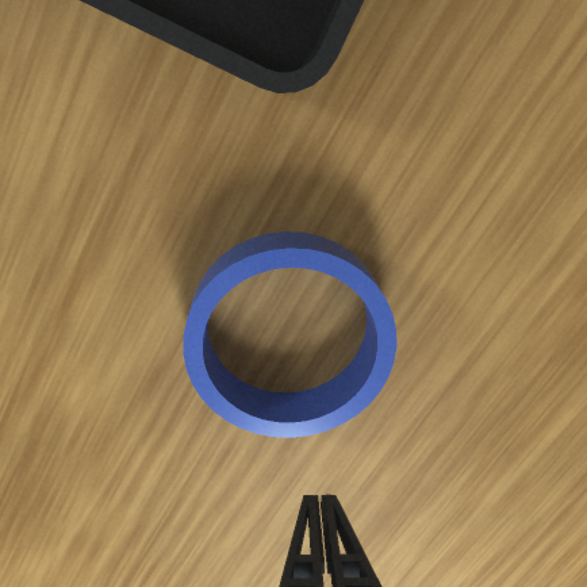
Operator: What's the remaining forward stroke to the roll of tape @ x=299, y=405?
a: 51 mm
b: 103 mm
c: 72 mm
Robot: b
